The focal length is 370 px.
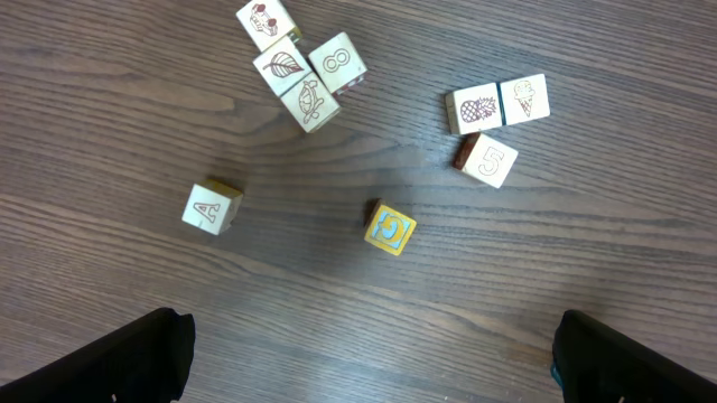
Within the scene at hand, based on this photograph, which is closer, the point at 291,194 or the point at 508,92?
the point at 508,92

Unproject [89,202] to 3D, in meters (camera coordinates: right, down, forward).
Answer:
(-0.225, -0.001, 0.299)

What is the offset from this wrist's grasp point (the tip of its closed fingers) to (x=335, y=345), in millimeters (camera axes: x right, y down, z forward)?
(-20, 90, 220)

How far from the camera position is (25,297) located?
0.316m

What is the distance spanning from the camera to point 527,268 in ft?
0.982

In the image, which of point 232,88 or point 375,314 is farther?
point 375,314

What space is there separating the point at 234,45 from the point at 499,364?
341mm

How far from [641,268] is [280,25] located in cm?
33.8

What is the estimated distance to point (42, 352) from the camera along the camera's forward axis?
325 millimetres

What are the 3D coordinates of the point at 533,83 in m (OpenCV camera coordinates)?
(0.118, -0.081, 0.246)

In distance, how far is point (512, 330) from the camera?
30.9cm

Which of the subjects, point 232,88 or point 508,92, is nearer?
point 508,92

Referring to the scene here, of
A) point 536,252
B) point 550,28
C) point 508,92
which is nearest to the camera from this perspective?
point 508,92

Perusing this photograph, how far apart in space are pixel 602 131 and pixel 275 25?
25.5 cm

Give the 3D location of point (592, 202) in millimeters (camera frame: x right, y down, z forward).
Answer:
(185, -1, 288)

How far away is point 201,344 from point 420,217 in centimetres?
22.2

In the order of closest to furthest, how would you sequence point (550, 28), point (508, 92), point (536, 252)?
point (508, 92)
point (550, 28)
point (536, 252)

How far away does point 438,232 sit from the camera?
29.6cm

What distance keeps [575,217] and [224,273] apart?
11.49 inches

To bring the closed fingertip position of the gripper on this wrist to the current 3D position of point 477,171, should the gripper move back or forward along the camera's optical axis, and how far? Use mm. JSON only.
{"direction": "forward", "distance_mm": 162}

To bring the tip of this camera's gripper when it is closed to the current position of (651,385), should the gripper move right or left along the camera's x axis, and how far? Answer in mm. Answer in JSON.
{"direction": "right", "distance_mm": 52}

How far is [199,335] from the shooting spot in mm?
318

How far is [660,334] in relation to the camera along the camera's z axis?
0.306 meters

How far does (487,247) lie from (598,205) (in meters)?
0.094

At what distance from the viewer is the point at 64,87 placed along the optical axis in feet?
0.932

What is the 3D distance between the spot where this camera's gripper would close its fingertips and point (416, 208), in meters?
0.205

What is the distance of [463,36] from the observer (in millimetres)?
270
